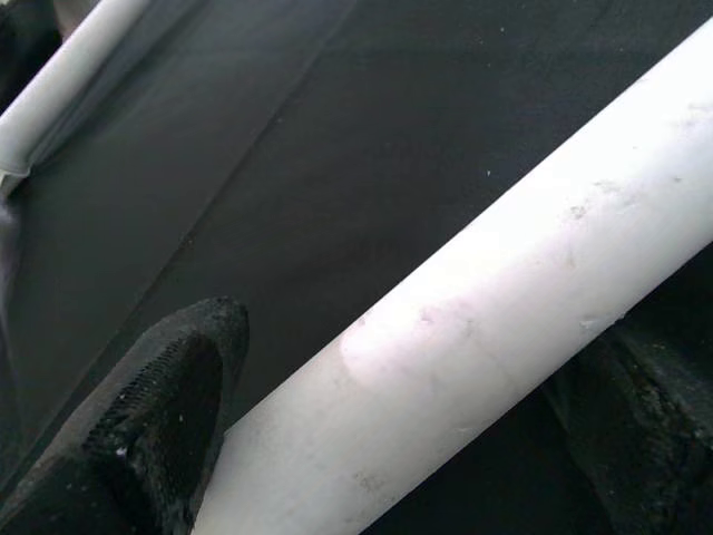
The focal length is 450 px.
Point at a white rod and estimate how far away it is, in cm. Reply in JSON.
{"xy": [613, 212], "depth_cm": 6.9}
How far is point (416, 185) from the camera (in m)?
0.138
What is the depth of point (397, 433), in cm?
7.4
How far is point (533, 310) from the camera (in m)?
0.070
